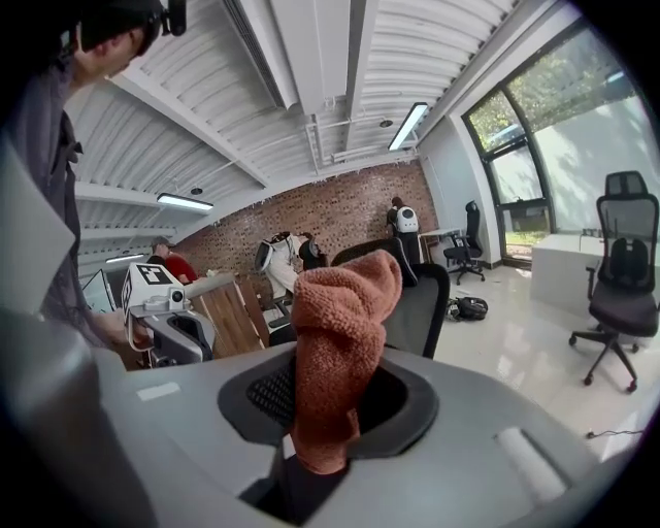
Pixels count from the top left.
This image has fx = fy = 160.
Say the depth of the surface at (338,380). 7.1 cm
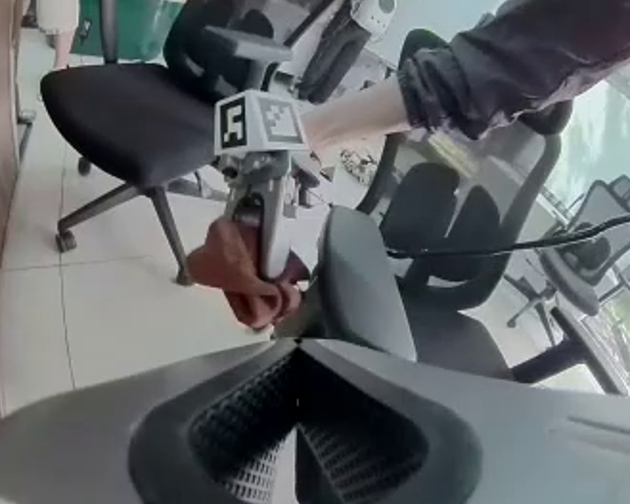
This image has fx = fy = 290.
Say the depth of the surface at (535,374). 54.2 cm
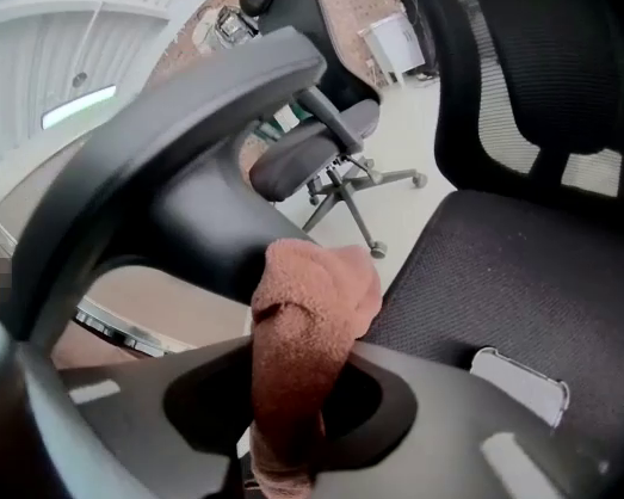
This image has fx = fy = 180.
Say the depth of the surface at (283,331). 6.1 cm
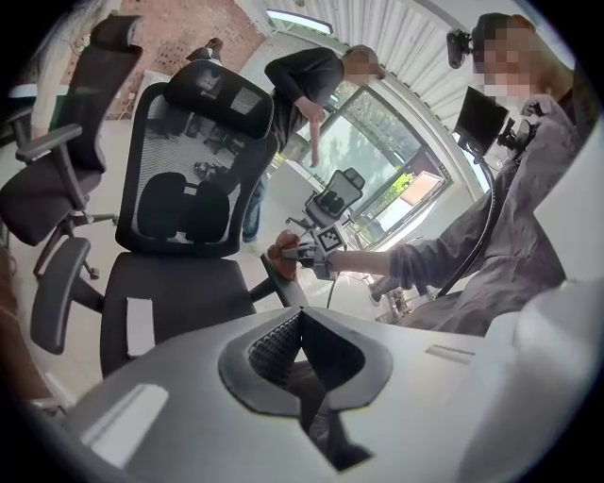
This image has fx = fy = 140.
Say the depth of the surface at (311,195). 184.6 cm
